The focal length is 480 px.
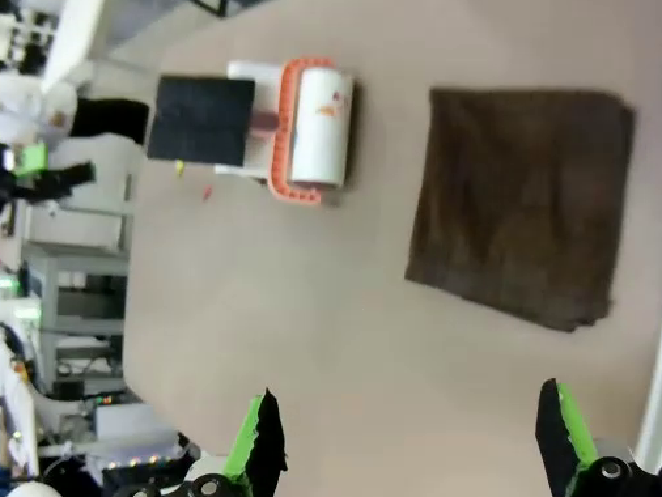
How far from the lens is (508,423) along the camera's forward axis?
1.013ft

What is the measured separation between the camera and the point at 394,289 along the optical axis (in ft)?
1.28

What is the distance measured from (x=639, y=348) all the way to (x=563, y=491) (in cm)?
21.4

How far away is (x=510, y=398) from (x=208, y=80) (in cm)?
34.9

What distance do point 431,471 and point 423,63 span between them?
33.8 centimetres

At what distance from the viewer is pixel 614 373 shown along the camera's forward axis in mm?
262

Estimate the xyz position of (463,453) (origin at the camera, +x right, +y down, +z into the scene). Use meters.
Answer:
(0.102, 0.154, 0.330)

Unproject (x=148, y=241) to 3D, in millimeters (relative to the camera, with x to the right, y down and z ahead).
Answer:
(-285, -12, 710)

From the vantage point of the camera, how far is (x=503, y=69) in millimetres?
335

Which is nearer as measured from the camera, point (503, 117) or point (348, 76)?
point (503, 117)

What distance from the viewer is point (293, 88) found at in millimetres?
404

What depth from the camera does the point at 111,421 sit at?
76.75 inches

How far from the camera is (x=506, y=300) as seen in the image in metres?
0.31

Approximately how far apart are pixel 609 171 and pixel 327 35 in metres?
0.32

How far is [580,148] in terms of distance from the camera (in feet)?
0.93

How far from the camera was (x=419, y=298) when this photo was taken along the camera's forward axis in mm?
371

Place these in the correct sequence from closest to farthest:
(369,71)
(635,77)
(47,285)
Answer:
(635,77)
(369,71)
(47,285)

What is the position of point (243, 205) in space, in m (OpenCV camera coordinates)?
(-0.100, -0.049, 0.540)

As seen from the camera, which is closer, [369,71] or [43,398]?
[369,71]

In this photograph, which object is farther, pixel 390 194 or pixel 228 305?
pixel 228 305

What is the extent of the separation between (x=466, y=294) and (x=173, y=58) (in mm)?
628

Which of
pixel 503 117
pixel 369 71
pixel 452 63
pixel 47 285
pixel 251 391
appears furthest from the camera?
pixel 47 285

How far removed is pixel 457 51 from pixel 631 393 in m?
0.29
